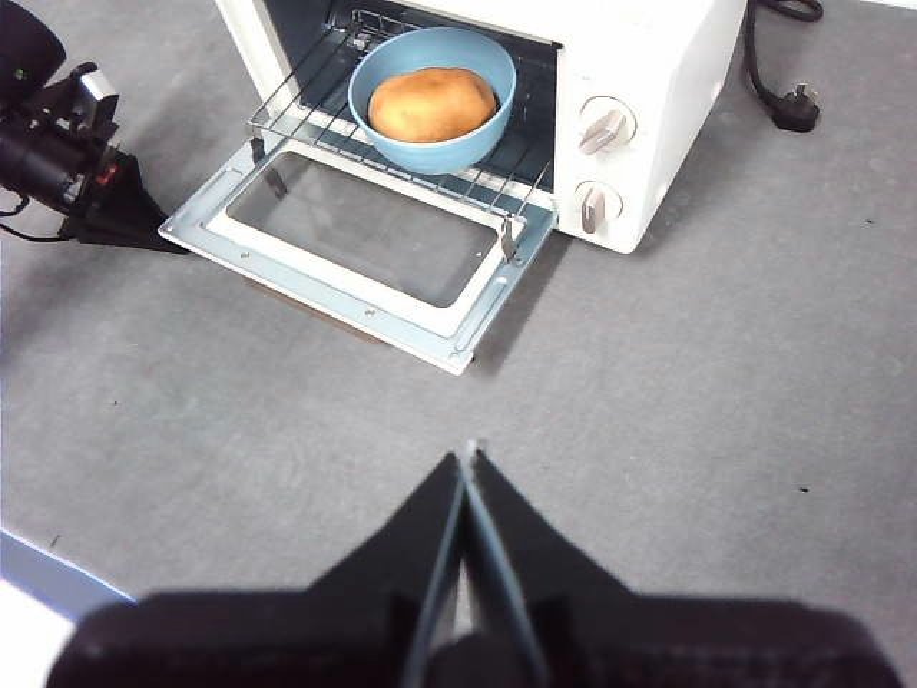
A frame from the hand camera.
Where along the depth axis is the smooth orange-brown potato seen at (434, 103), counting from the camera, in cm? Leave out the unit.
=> 45.2
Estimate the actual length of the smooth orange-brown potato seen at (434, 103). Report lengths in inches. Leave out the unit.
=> 3.5
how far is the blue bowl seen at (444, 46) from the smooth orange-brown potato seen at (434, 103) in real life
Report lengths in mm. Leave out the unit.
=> 61
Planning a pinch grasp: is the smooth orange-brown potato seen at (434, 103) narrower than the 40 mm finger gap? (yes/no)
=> No
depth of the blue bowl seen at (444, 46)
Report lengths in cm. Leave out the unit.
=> 48.2
